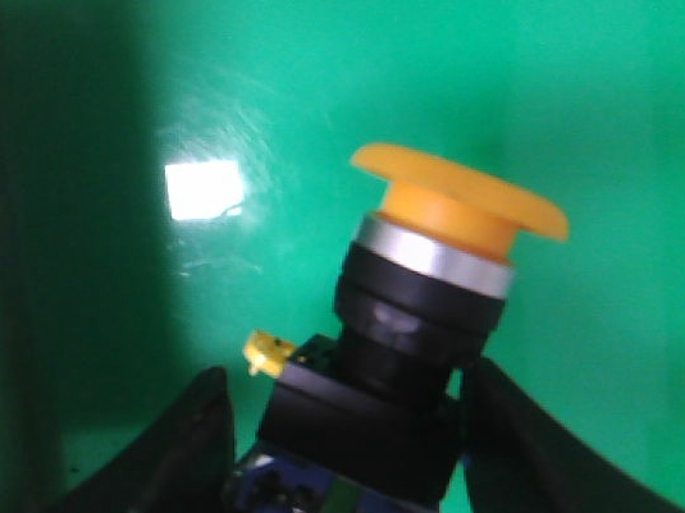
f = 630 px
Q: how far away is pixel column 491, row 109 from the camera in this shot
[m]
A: Pixel column 491, row 109 has a depth from the camera of 0.176 m.
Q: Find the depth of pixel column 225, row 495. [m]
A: Relative to the camera, pixel column 225, row 495 sits at a depth of 0.103 m.
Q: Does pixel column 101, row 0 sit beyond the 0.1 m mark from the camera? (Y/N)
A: Y
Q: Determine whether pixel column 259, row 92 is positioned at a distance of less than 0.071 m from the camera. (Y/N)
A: N
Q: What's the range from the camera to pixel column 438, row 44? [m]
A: The camera depth at pixel column 438, row 44 is 0.174 m.
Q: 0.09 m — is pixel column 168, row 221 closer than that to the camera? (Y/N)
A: N
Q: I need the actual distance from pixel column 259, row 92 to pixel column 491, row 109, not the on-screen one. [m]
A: The distance separating pixel column 259, row 92 and pixel column 491, row 109 is roughly 0.065 m.
